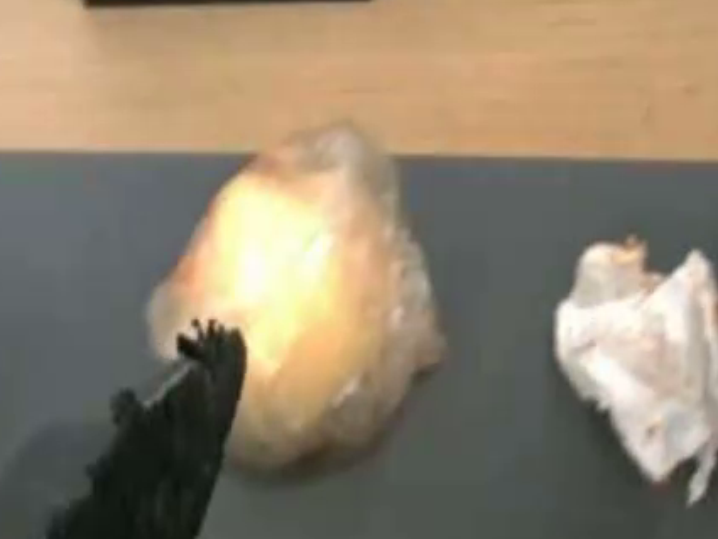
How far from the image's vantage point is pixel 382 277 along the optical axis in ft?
0.852

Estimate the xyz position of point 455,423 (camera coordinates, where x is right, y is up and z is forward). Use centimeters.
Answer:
(3.3, -3.8, 27.3)

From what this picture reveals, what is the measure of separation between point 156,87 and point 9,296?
0.153 m

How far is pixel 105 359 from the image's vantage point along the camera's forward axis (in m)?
0.330

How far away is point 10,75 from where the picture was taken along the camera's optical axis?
1.744ft

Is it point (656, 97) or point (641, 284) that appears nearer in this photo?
point (641, 284)

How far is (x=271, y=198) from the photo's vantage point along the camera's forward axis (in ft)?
0.857

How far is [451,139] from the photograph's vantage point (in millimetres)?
401

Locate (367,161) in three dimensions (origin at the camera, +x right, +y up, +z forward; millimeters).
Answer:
(4, 26, 272)

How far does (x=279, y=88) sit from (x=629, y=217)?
0.694 feet

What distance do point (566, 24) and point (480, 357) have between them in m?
0.226

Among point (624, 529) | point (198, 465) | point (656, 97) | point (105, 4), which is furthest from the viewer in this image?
point (105, 4)

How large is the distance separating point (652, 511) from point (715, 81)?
0.737 feet

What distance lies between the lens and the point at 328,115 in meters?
0.437

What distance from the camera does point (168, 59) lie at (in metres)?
0.516

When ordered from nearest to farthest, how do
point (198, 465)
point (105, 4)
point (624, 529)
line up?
point (198, 465) < point (624, 529) < point (105, 4)

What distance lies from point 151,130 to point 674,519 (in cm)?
32.1

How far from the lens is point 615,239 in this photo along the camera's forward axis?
32.2cm

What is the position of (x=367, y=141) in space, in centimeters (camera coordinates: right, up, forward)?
(0.4, 3.1, 27.7)

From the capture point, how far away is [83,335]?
34.2 centimetres

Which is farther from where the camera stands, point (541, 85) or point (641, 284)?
point (541, 85)

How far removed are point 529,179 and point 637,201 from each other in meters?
0.049
